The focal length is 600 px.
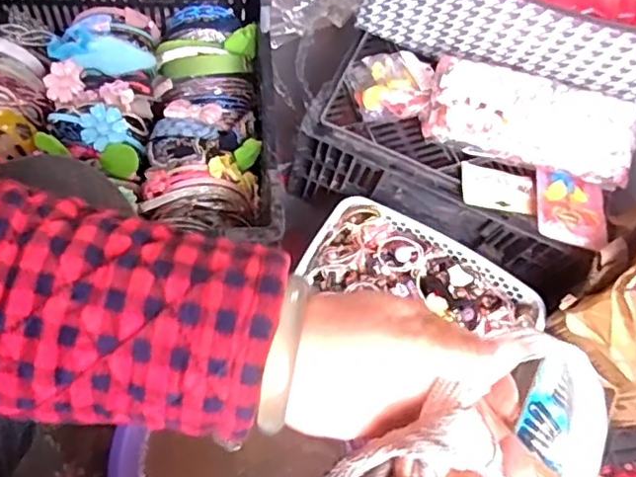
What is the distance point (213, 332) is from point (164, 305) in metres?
0.026

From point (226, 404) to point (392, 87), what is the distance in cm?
54.5

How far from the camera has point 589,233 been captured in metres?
0.720

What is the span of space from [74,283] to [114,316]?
0.024 metres

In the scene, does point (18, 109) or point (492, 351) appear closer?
point (492, 351)

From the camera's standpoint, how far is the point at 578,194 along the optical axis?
0.742 meters

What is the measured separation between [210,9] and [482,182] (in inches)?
17.32

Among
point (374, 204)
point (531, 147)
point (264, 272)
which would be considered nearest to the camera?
point (264, 272)

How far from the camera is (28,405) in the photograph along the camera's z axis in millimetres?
274

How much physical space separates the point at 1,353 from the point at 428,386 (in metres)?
0.203

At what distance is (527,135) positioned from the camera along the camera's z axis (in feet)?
2.303

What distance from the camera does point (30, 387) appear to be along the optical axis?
267 mm

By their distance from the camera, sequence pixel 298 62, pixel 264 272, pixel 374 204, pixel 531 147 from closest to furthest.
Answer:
pixel 264 272
pixel 531 147
pixel 374 204
pixel 298 62

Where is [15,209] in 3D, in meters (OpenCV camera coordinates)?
(-0.150, -0.014, 0.279)

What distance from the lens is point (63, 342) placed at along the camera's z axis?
26.2 cm

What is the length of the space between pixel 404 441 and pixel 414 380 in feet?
0.093

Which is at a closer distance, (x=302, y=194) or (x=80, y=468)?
(x=80, y=468)

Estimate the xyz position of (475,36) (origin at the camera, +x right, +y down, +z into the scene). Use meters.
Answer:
(0.186, -0.245, 0.721)

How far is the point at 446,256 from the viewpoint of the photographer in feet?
2.675

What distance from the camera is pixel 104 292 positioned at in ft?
0.872

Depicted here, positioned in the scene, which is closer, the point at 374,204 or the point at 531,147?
the point at 531,147

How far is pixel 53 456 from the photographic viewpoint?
738 mm

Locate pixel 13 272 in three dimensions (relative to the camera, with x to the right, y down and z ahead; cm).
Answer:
(-14.1, 1.6, 26.3)
